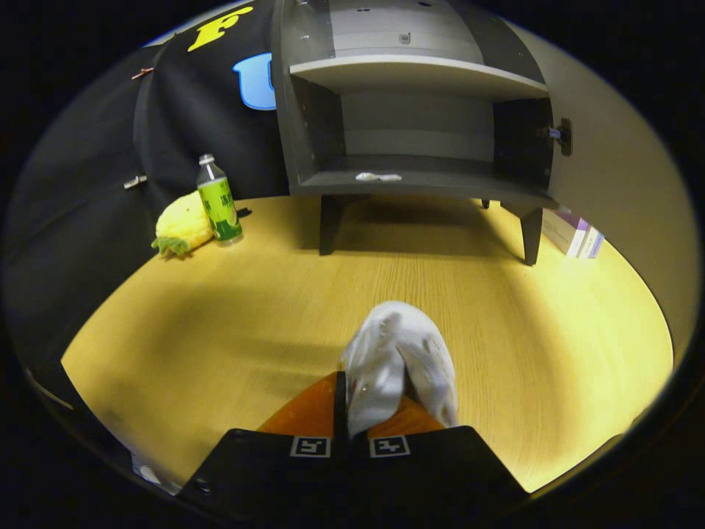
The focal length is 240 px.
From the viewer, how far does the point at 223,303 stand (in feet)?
0.943

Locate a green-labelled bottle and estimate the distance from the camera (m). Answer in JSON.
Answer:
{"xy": [218, 200], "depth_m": 0.385}

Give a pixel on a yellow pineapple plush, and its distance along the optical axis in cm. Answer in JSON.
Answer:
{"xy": [182, 225], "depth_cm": 39.7}

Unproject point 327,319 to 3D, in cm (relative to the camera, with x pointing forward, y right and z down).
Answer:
(25.8, -2.8, 7.0)

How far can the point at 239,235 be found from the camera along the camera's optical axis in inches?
17.52

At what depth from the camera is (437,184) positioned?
262 mm

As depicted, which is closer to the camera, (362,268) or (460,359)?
(460,359)

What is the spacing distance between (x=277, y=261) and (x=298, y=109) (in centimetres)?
26.5

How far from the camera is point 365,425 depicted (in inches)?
3.10

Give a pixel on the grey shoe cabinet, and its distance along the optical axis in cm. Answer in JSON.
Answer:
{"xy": [421, 126], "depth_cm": 44.3}

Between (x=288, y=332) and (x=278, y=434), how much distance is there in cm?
18.6

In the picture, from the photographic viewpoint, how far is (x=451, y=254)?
0.359 meters

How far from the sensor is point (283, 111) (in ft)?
0.768

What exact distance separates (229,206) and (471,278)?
0.440 metres

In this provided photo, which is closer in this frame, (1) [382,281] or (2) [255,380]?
(2) [255,380]

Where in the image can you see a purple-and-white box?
(574,233)

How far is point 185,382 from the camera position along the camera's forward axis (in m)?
0.178

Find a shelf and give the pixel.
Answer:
(417,76)

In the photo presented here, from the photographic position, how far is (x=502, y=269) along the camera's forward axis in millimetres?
318

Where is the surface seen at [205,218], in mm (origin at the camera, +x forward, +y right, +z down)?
(426, -305, -113)

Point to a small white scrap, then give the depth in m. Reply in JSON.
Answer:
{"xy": [372, 177], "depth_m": 0.296}

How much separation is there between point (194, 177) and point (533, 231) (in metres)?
0.909

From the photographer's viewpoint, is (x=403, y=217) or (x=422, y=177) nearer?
(x=422, y=177)
